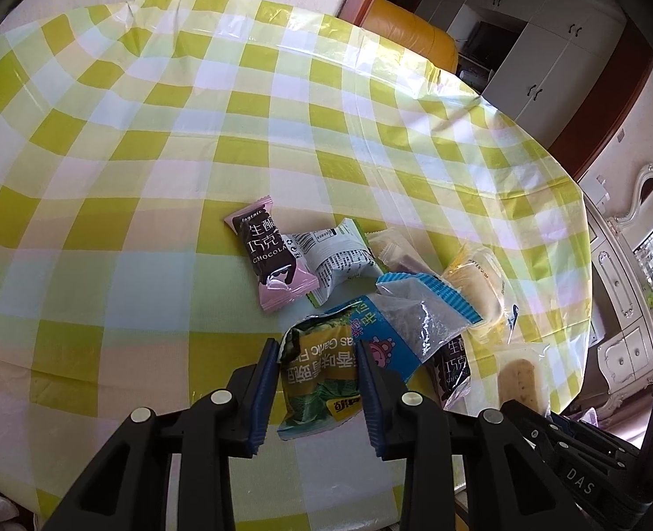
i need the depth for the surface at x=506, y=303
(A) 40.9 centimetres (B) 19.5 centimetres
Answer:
(B)
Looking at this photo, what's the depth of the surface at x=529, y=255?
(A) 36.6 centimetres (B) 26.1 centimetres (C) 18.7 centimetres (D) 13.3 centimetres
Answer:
(A)
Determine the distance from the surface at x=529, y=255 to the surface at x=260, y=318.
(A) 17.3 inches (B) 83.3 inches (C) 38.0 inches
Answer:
(A)
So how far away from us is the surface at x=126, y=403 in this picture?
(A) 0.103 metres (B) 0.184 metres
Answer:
(A)
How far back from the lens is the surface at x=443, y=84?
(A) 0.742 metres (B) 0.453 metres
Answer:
(B)
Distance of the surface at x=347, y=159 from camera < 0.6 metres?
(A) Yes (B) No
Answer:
(A)
